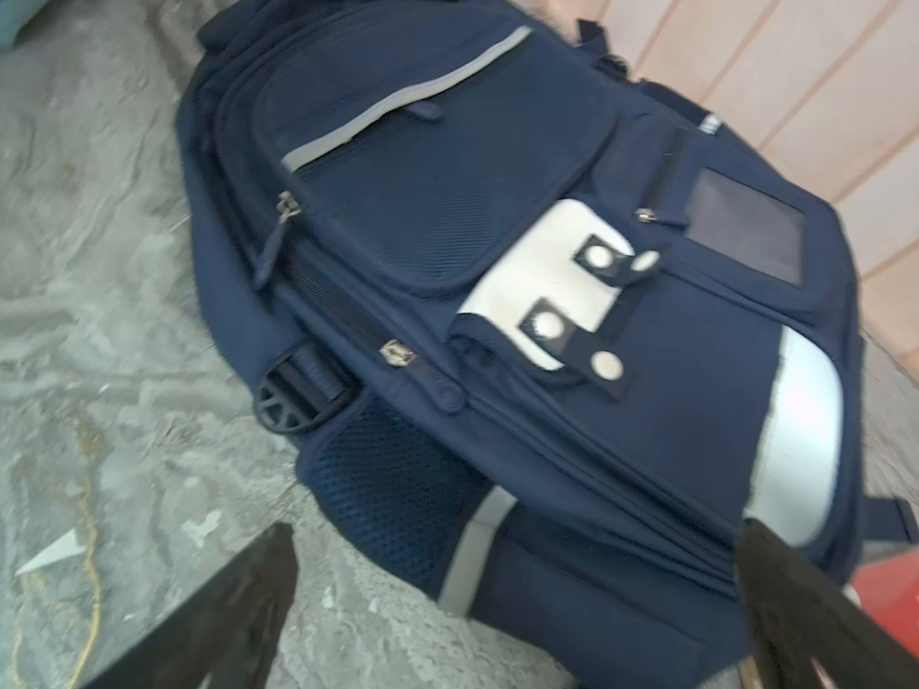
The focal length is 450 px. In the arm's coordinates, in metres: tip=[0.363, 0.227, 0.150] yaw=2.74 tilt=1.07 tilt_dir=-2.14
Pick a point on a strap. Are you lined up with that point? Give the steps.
Strap: pixel (470, 558)
Where the gripper would land if lowered straight down: (444, 569)
Error right in the image ≈ 0.010 m
Error up in the image ≈ 0.003 m
Image right, in the arm's axes = (cos(yaw), sin(yaw)) = (cos(2.74), sin(2.74)) = (-0.920, 0.391)
Image up, in the arm's axes = (-sin(yaw), cos(yaw)) = (-0.391, -0.920)
Move = error right × image right + error up × image up = 0.010 × (-0.920, 0.391) + 0.003 × (-0.391, -0.920) = (-0.010, 0.001) m
Target = tip + move = (0.363, 0.227) + (-0.010, 0.001) = (0.353, 0.228) m
Length of the move = √((-0.010)² + 0.001²) = 0.010 m
Lined up (within 0.02 m)? 0.010 < 0.02, so yes
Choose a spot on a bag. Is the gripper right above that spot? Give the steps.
Bag: pixel (527, 298)
Where the gripper would land if lowered straight down: (444, 569)
Error right in the image ≈ 0.034 m
Error up in the image ≈ 0.110 m
Image right, in the arm's axes = (cos(yaw), sin(yaw)) = (cos(2.74), sin(2.74)) = (-0.920, 0.391)
Image up, in the arm's axes = (-sin(yaw), cos(yaw)) = (-0.391, -0.920)
Move = error right × image right + error up × image up = 0.034 × (-0.920, 0.391) + 0.110 × (-0.391, -0.920) = (-0.074, -0.088) m
Target = tip + move = (0.363, 0.227) + (-0.074, -0.088) = (0.289, 0.139) m
Length of the move = √((-0.074)² + (-0.088)²) = 0.115 m
Lined up (within 0.02 m)? 0.115 ≥ 0.02, so no
